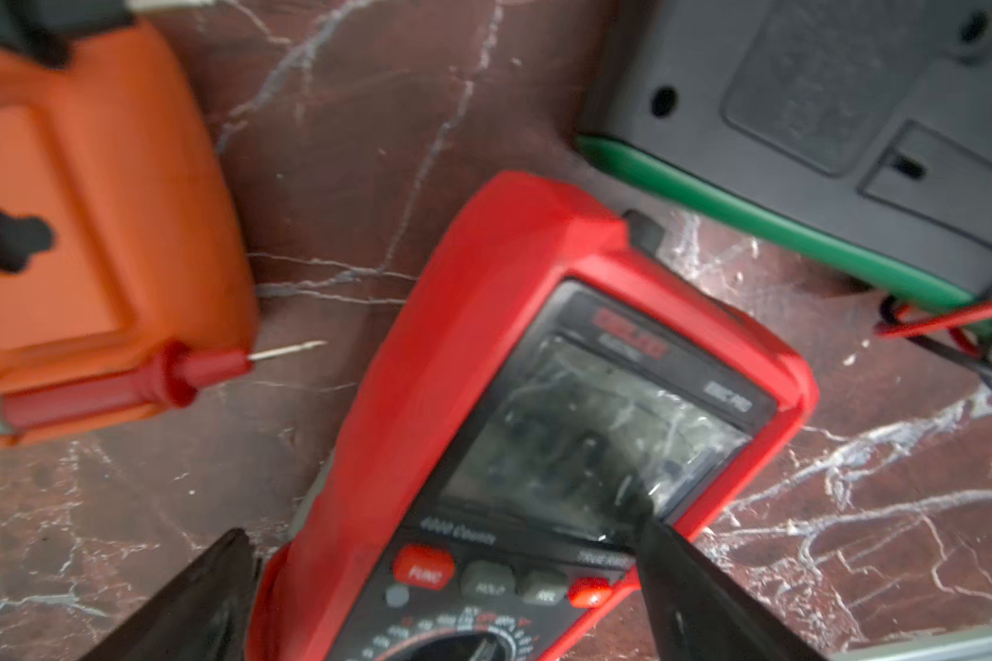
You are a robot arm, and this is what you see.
Taking horizontal pixel position as a number rising toward the right, does the orange multimeter located at column 29, row 220 score lower than the green-edged multimeter located at column 807, row 114? -> Yes
From the camera's view, which of the two is not the leftmost: the green-edged multimeter located at column 807, row 114 or the orange multimeter located at column 29, row 220? -> The green-edged multimeter
In a NumPy image array indexed as img[row, col] with row 0 at the top, is the row index of the orange multimeter located at column 29, row 220 larger than that of the green-edged multimeter located at column 807, row 114? -> Yes
